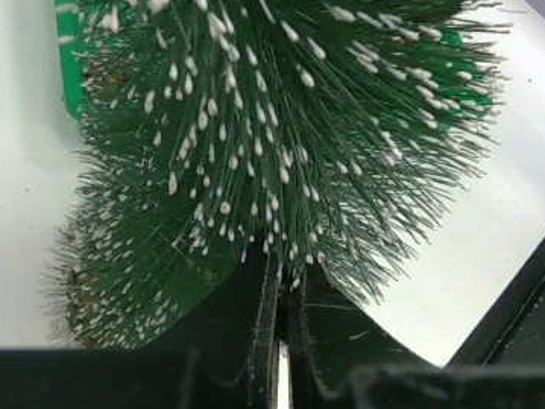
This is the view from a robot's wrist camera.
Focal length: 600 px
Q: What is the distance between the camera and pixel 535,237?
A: About 561 mm.
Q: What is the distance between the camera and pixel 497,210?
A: About 560 mm.
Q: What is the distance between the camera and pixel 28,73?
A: About 454 mm.
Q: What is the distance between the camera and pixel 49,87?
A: About 454 mm.
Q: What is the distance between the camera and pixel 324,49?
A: About 110 mm.
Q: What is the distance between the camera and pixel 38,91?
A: About 450 mm.
